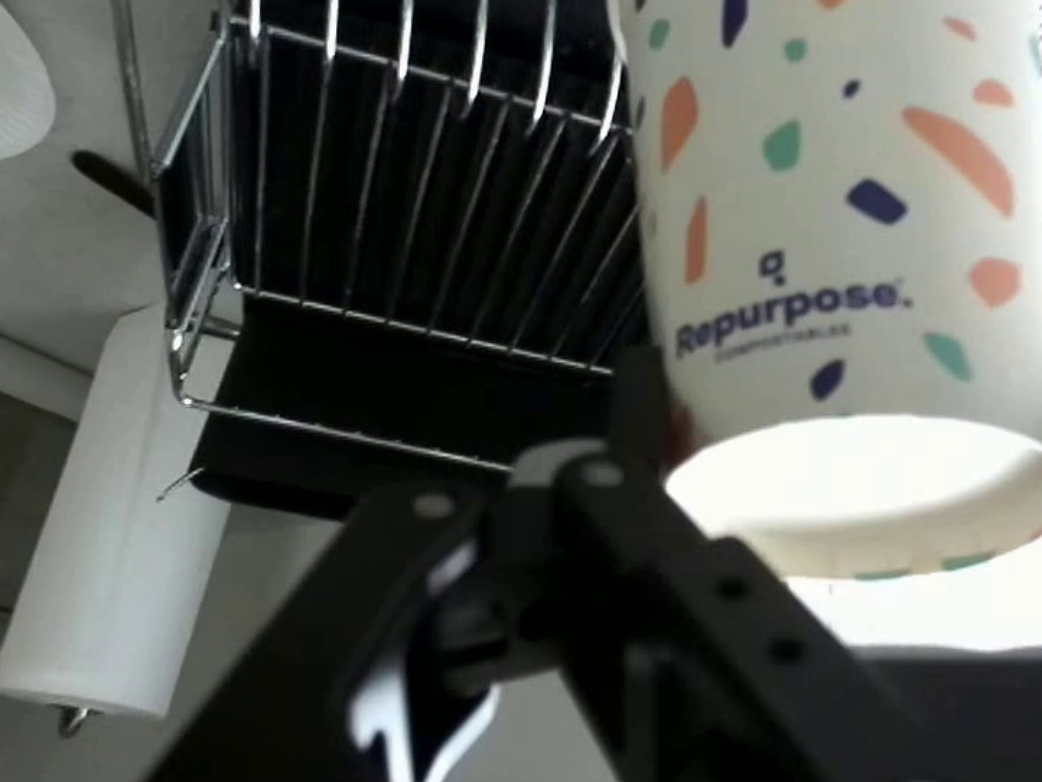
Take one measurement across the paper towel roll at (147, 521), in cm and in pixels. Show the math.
Physical size ≈ 12.5 cm
Edges: (55, 491), (220, 546)
Size in pixels = sqrt((220 - 55)^2 + (546 - 491)^2) = 174 px
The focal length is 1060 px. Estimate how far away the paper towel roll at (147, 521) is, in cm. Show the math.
Depth = focal length * physical size / size in pixels = 1060 * 12.5 / 174 = 76.1 cm
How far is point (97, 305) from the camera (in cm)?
86.4
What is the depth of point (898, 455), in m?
0.150
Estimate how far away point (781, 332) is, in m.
0.140
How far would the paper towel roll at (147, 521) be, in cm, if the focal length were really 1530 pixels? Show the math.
Depth = focal length * physical size / size in pixels = 1530 * 12.5 / 174 = 109.9 cm
